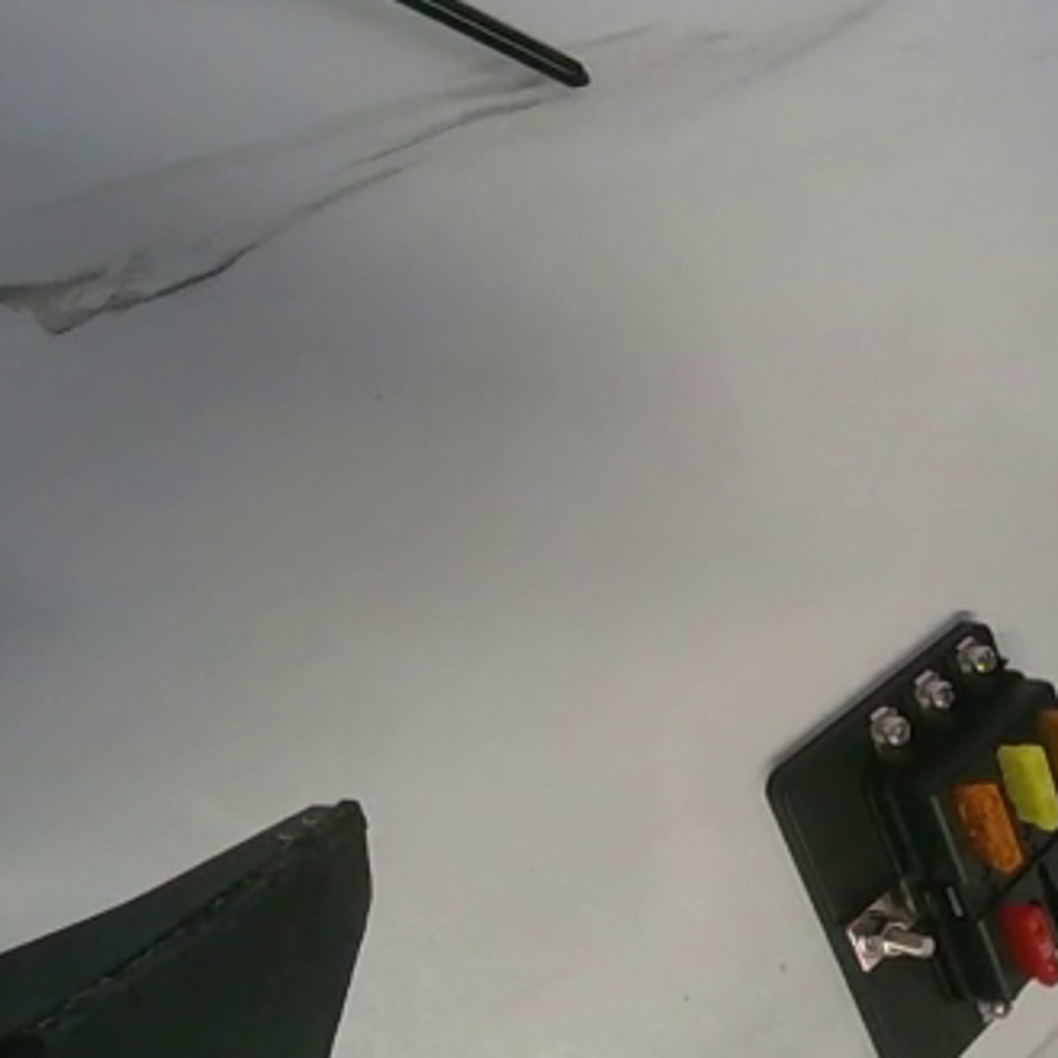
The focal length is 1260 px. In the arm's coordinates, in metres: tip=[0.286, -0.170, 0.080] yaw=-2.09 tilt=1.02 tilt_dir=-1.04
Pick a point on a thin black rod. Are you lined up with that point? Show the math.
Thin black rod: at (445, 11)
Spot straight below the gripper: (406, 761)
Error right in the image ~ 0.006 m
Error up in the image ~ 0.121 m
Image right, in the arm's axes = (cos(yaw), sin(yaw)) = (cos(-2.09), sin(-2.09)) = (-0.496, -0.868)
Image up, in the arm's axes = (-sin(yaw), cos(yaw)) = (0.868, -0.496)
Move = error right * image right + error up * image up = 0.006 * (-0.496, -0.868) + 0.121 * (0.868, -0.496) = (0.102, -0.065) m
New position = tip + move = (0.286, -0.170) + (0.102, -0.065) = (0.388, -0.235) m
Distance to move = sqrt(0.102**2 + (-0.065)**2) = 0.121 m
Lined up (within 0.02 m)? 0.121 >= 0.02, so no
